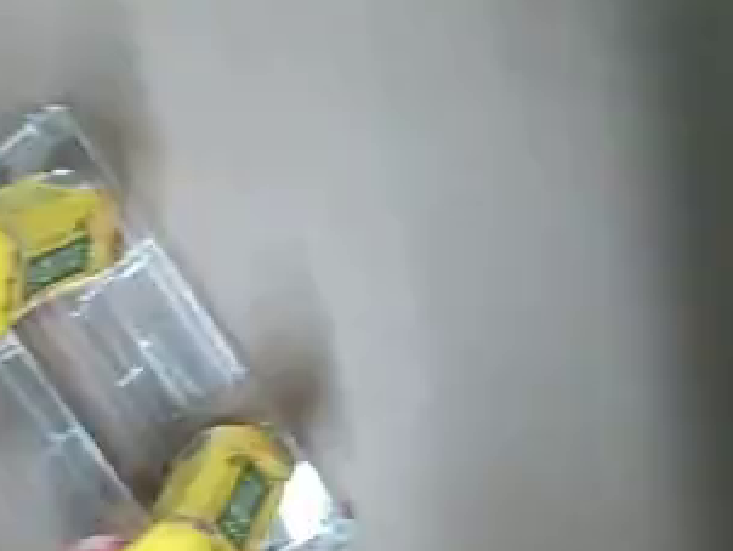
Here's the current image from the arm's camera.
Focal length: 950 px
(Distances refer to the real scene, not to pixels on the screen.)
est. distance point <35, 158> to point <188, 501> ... 23.2 cm.
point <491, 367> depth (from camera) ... 56.0 cm.
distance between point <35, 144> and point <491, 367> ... 29.9 cm.
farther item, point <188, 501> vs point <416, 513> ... Point <416, 513>.
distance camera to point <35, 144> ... 55.0 cm.
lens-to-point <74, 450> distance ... 59.0 cm.
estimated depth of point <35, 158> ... 55.2 cm.
